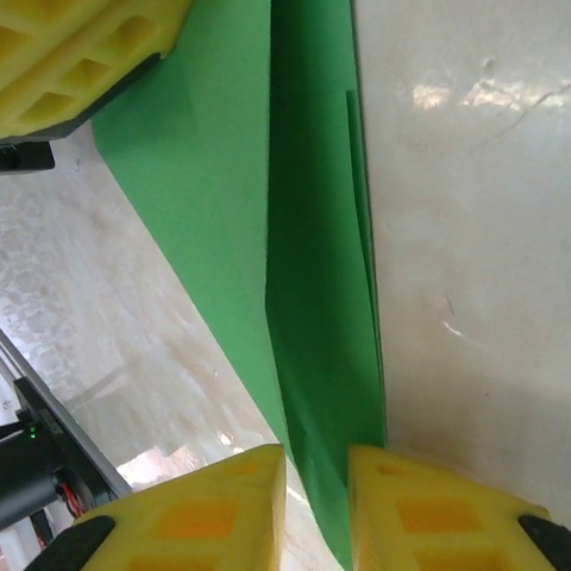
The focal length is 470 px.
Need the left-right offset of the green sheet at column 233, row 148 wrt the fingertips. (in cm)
1.6 cm left
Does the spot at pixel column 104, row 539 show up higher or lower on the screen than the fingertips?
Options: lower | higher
lower
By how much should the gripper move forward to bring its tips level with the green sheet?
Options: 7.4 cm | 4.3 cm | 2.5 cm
2.5 cm
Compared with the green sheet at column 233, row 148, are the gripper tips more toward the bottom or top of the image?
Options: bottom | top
bottom
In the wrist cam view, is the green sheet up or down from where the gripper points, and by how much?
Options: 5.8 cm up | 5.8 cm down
5.8 cm up
